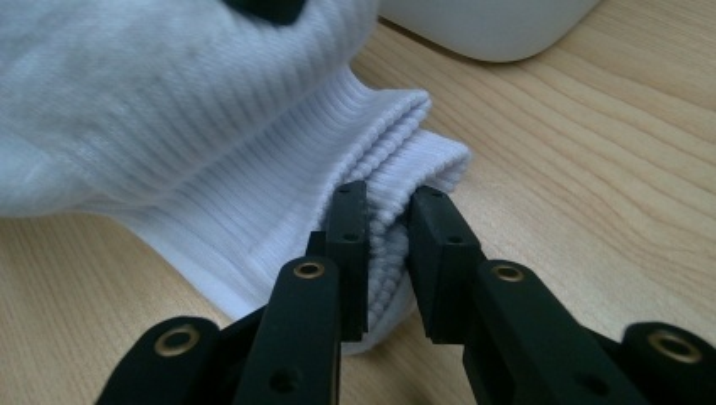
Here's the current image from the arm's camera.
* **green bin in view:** No
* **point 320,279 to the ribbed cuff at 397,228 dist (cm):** 3.5
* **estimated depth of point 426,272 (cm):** 7.7
